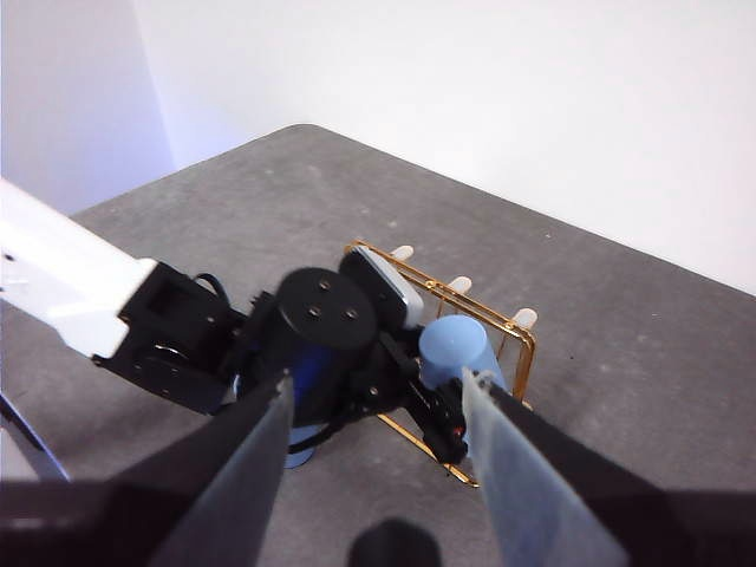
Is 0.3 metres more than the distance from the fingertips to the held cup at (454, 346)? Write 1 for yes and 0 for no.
1
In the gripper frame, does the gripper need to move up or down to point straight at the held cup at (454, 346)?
down
